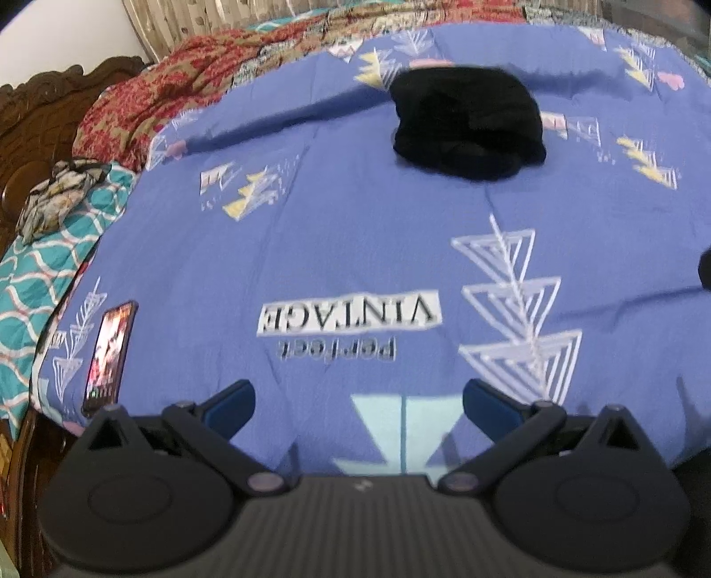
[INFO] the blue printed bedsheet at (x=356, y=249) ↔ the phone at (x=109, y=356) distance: 0.335 m
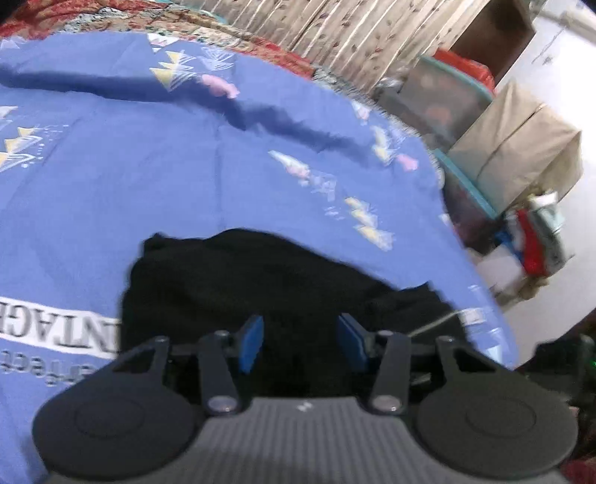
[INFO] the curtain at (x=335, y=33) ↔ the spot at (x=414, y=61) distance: 0.468 m
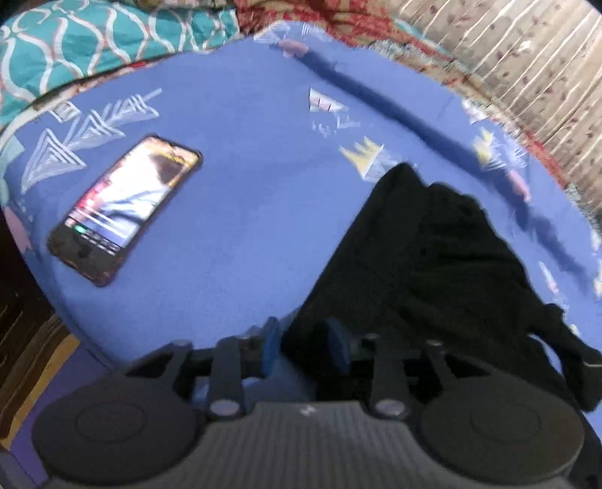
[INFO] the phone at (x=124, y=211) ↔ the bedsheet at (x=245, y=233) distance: 0.105 m
